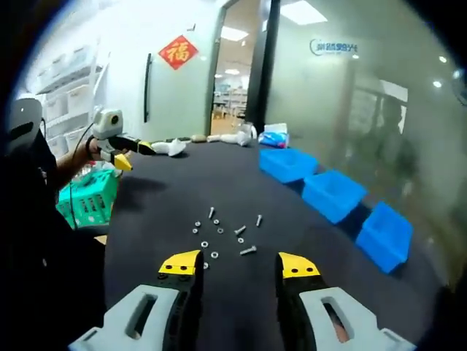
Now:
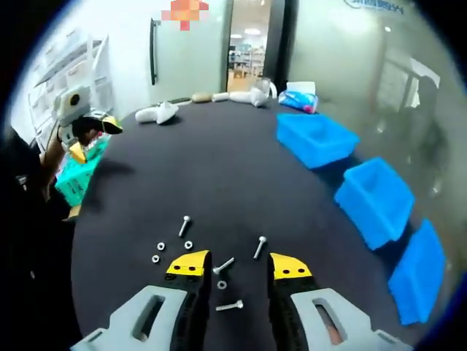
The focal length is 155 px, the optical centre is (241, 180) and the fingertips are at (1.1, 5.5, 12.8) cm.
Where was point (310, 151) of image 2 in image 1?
[284, 172]
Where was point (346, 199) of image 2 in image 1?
[309, 196]
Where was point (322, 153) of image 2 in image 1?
[292, 172]
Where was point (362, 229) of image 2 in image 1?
[324, 212]
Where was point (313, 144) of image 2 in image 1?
[285, 167]
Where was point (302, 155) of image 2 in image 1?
[278, 175]
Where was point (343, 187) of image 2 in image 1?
[305, 188]
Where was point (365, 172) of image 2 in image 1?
[324, 180]
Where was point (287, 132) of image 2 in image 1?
[267, 161]
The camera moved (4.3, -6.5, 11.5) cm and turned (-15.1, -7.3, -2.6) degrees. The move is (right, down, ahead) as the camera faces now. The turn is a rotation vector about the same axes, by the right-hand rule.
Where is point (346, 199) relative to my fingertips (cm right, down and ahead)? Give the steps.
In image 1: (309, 196)
Lens distortion: large, but it has little effect on this depth
Without the rotation = (309, 196) rotated by (15.1, 7.3, 2.6) degrees = (335, 158)
Parallax in y = 158 - 199 = -41 px
Pixels from centre = 158 - 180 = -22 px
Depth = (focal length · move down - pixels from centre · move ahead) / parallax = (155 · (-6.5) - (-22) · 11.5) / (-41) = (-1007.5 - (-253)) / (-41) = -754.5 / (-41) = 18.4 cm
Right of the camera ≈ 15.0 cm
Down from the camera ≈ 2.7 cm
From the fingertips = (right, down, depth) - fingertips = (15.0, 2.7, 18.4) - (1.1, 5.5, 12.8) = (13.9, -2.8, 5.6) cm
Is that point where the fingertips would close? no
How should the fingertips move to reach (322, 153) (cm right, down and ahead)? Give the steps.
In image 1: (292, 172)
Lens distortion: too large to triangulate
Depth ≈ 22.6 cm
Right of the camera ≈ 13.2 cm
Down from the camera ≈ -4.4 cm
From the fingertips = (right, down, depth) - fingertips = (13.2, -4.4, 22.6) - (1.1, 5.5, 12.8) = (12.1, -9.9, 9.8) cm
Is that point where the fingertips would close? no
